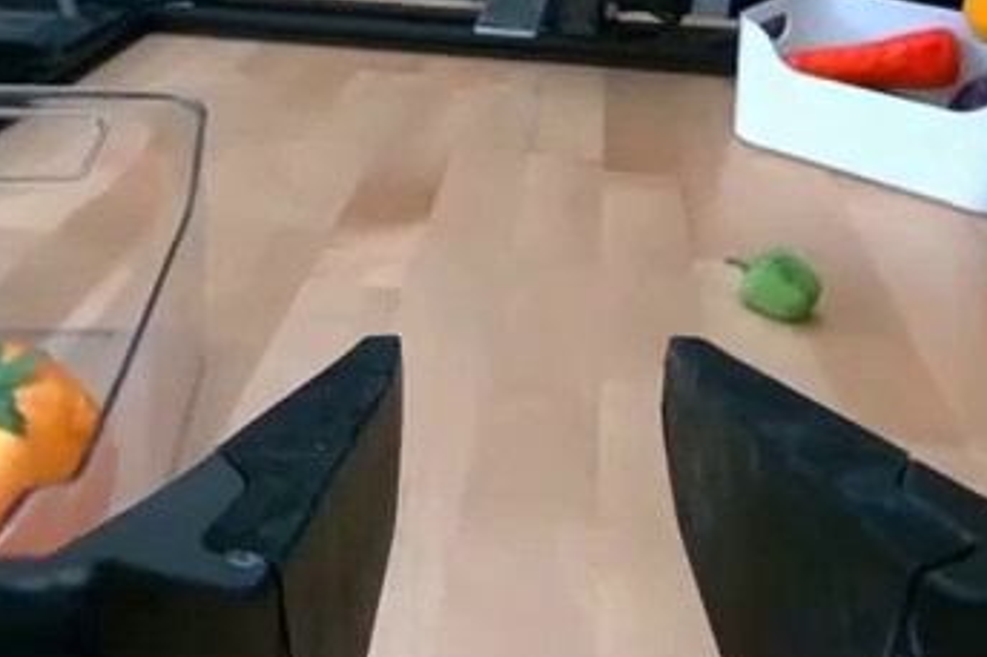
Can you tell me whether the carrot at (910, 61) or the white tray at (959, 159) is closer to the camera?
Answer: The white tray
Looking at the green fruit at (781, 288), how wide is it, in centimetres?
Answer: Around 3.5 cm
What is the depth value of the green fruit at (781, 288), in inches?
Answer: Around 17.0 in
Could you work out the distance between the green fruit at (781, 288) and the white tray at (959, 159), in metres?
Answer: Around 0.189 m
